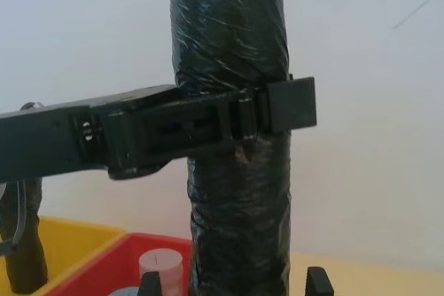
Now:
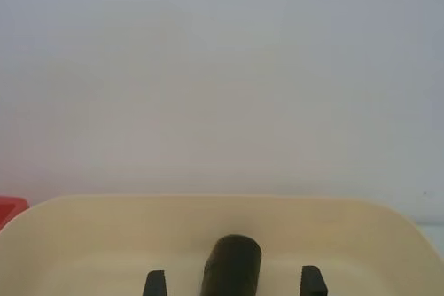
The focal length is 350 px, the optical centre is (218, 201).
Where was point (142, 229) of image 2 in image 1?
hidden
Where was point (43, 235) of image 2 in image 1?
hidden
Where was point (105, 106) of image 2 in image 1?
[310, 186]
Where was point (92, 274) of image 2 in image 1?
out of view
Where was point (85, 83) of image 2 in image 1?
[300, 167]
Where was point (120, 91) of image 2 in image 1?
[325, 176]
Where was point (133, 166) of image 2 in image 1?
[317, 234]
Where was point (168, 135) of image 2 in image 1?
[354, 213]
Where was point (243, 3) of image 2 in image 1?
[440, 126]
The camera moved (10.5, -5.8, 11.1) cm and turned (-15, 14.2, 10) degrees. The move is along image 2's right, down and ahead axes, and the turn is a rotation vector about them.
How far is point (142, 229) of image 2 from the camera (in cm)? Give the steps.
Match in image 1: hidden, so can't triangulate
Depth by eye ≈ 34.6 cm
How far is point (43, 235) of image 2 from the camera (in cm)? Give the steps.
Match in image 1: hidden, so can't triangulate
Depth by eye ≈ 31.6 cm
